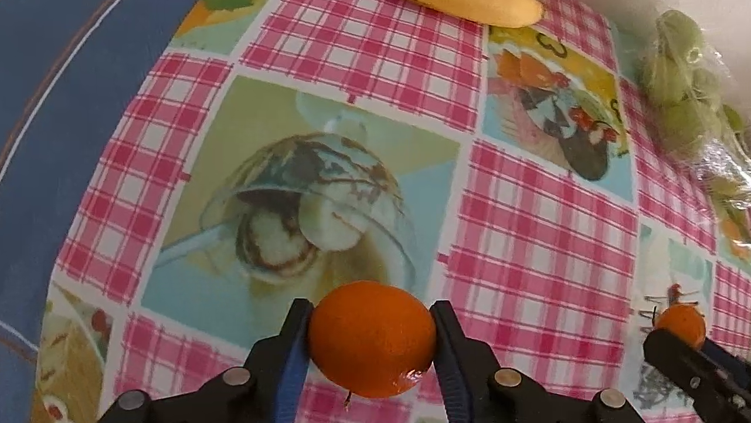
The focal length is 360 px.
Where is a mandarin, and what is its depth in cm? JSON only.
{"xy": [372, 337], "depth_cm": 9.0}
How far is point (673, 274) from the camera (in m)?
0.177
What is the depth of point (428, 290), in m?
0.148
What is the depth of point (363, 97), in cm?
16.7
